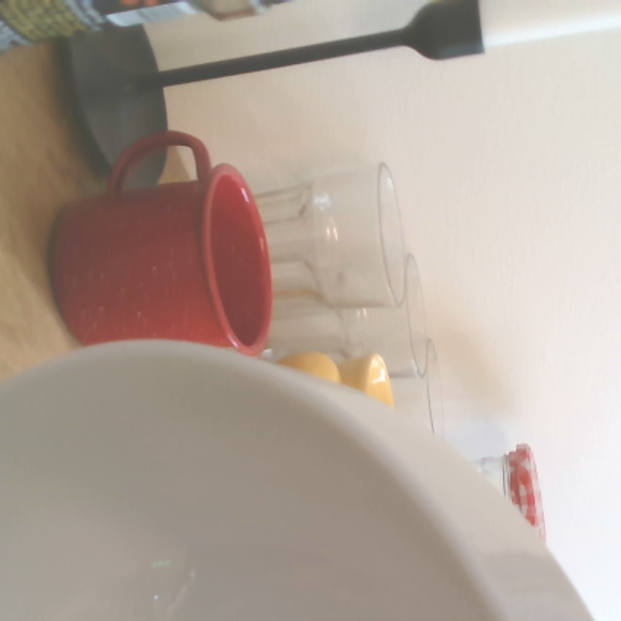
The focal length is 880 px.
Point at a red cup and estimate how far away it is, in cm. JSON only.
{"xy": [166, 261], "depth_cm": 37.5}
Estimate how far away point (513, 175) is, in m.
0.603
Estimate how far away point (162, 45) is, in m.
0.567
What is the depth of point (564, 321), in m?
0.653
